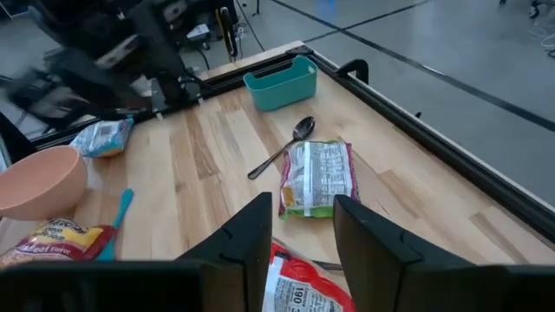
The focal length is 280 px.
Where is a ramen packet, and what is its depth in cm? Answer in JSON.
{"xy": [318, 169], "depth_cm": 39.5}
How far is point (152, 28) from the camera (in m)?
0.261
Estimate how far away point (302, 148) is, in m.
0.455
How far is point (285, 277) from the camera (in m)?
0.212
